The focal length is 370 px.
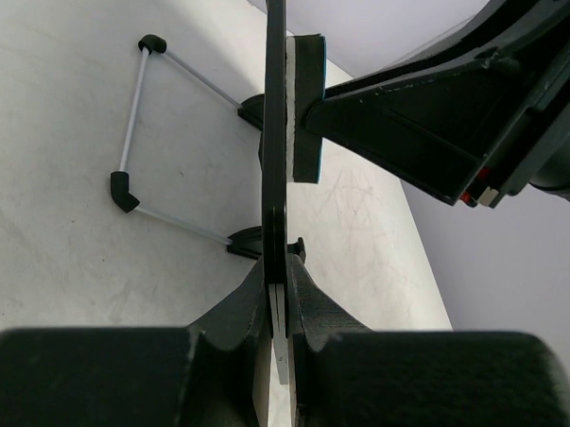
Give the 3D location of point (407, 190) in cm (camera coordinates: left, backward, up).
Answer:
(-27.1, -81.8, 5.1)

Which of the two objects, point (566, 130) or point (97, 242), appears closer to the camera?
point (566, 130)

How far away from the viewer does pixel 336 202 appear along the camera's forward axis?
485 millimetres

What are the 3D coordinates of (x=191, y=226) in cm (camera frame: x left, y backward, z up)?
(6.6, -26.2, -0.9)

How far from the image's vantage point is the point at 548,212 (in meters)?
0.680

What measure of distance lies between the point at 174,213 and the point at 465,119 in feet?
0.610

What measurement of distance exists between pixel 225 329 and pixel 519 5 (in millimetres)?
204

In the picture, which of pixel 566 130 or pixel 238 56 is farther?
pixel 238 56

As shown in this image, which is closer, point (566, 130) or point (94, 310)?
point (566, 130)

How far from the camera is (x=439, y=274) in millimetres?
781

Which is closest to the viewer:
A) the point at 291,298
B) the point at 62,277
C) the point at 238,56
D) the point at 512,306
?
the point at 291,298

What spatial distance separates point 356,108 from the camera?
0.552 feet

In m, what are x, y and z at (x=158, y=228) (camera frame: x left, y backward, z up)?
(0.082, -0.240, -0.010)

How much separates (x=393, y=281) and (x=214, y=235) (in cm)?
35.7

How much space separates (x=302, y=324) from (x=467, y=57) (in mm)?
142

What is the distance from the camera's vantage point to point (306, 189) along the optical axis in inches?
16.90

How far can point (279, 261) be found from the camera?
0.337 ft

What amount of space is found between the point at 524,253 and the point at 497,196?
64.5 centimetres

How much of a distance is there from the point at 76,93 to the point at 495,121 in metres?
0.232

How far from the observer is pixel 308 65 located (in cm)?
16.4

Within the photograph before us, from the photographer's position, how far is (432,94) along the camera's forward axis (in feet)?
0.531

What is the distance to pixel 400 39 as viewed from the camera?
29.44 inches

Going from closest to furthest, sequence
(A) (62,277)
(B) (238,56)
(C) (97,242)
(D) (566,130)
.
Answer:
1. (D) (566,130)
2. (A) (62,277)
3. (C) (97,242)
4. (B) (238,56)
